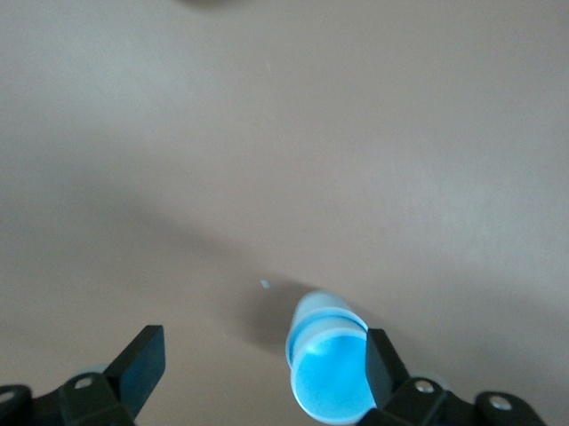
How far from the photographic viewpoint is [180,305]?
37.6cm

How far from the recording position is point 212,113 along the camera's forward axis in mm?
354

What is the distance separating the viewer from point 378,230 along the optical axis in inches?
14.41

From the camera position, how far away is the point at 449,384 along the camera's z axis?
383 mm

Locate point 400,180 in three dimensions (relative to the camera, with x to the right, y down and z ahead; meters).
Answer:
(0.119, -0.038, 0.360)

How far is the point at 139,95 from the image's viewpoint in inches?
13.90

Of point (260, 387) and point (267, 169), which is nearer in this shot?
point (267, 169)

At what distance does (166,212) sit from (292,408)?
26.1 centimetres

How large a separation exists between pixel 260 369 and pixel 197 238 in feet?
0.533

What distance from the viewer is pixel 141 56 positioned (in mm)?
349

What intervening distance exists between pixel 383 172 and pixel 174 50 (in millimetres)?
248

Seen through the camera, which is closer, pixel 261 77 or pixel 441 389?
pixel 441 389

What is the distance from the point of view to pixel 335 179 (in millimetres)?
361

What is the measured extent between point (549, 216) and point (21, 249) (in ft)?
1.866

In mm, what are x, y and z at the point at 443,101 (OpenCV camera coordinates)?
(160, -119, 352)

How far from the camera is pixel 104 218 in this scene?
0.367 metres

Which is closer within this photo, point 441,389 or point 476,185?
point 441,389

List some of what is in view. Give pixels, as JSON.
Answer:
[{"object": "stacked cups", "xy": [328, 374]}]
